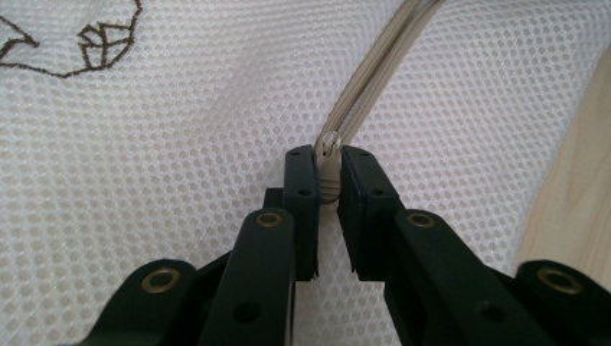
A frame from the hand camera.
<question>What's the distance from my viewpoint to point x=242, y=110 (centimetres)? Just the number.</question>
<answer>12.3</answer>
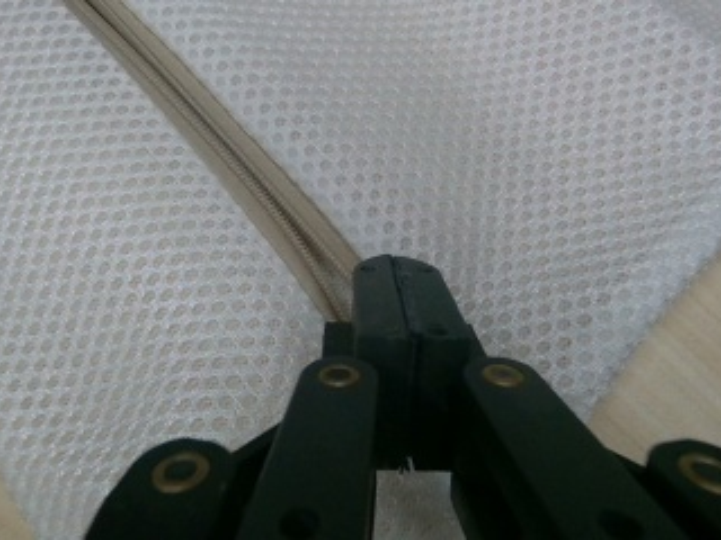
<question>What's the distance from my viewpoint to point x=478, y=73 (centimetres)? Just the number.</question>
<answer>12.7</answer>
